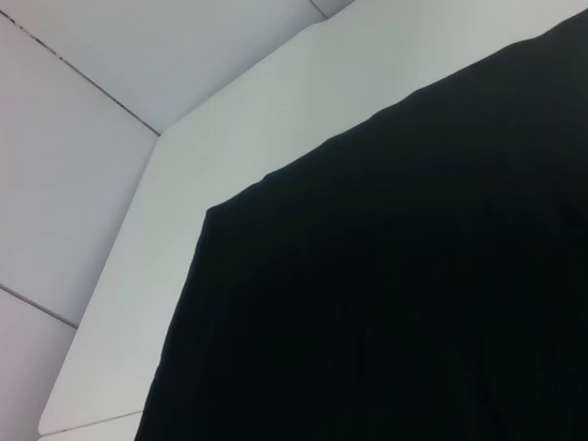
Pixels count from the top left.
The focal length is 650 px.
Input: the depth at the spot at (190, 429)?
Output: 0.627 metres
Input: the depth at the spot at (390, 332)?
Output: 0.506 metres
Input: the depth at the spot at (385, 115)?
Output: 0.690 metres
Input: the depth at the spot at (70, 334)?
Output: 1.061 metres
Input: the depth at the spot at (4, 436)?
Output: 0.947 metres
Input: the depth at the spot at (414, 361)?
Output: 0.473 metres
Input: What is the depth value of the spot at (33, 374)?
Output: 1.002 metres
